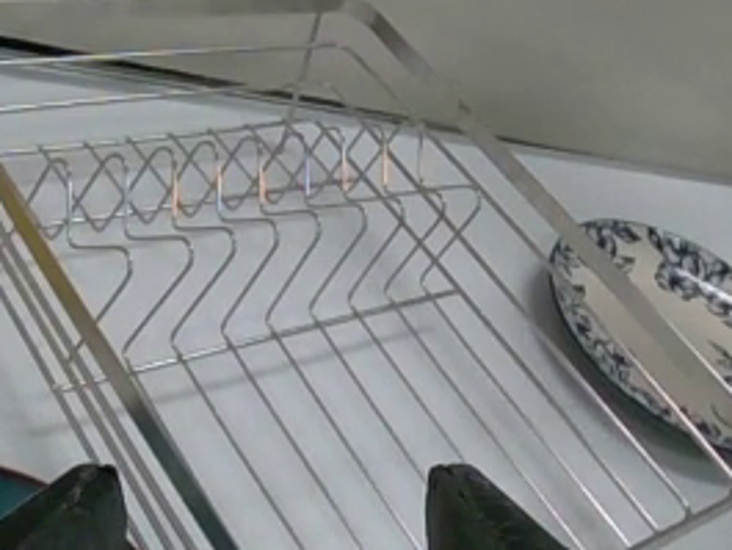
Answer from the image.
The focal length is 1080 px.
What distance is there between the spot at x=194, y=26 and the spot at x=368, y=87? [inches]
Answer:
roughly 5.9in
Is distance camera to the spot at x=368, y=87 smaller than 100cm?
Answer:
yes
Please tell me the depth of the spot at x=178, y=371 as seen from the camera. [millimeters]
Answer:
roughly 579mm
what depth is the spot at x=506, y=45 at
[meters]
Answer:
roughly 0.867m
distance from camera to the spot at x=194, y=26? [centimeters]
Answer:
roughly 77.5cm
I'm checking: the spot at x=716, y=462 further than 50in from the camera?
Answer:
no
